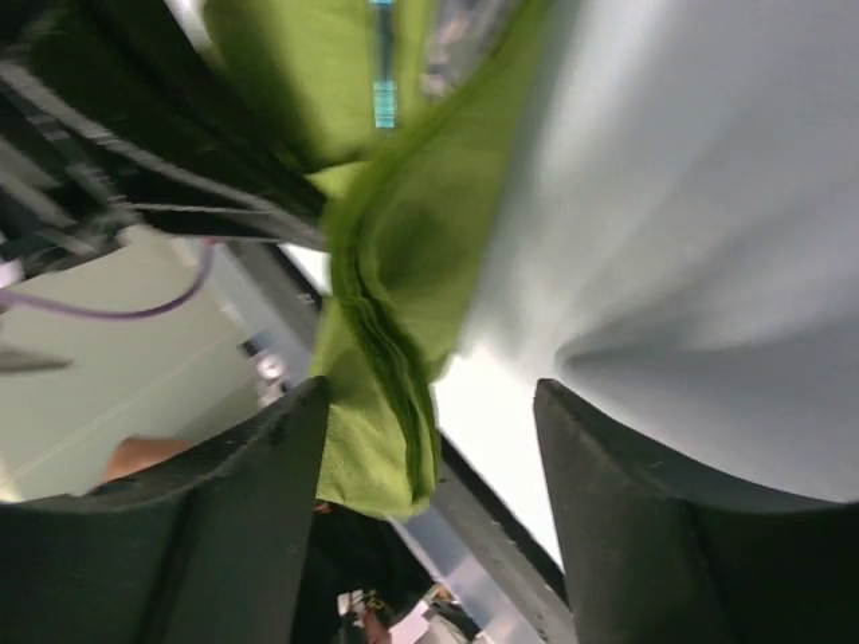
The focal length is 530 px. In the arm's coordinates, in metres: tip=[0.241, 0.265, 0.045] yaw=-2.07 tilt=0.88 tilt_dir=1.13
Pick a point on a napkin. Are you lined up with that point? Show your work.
Napkin: pixel (383, 349)
Going straight down, the gripper lands at: (431, 384)
Offset right in the image ≈ -0.005 m
Offset up in the image ≈ 0.022 m
Image right, in the arm's axes = (cos(yaw), sin(yaw)) = (cos(-2.07), sin(-2.07)) = (-0.479, -0.878)
Image up, in the arm's axes = (-sin(yaw), cos(yaw)) = (0.878, -0.479)
Move = offset right * image right + offset up * image up = -0.005 * (-0.479, -0.878) + 0.022 * (0.878, -0.479) = (0.022, -0.006) m
Goal = tip + move = (0.241, 0.265) + (0.022, -0.006) = (0.263, 0.259) m
Distance to move = sqrt(0.022^2 + (-0.006)^2) = 0.023 m
Lined up (within 0.02 m)? 0.023 >= 0.02, so no
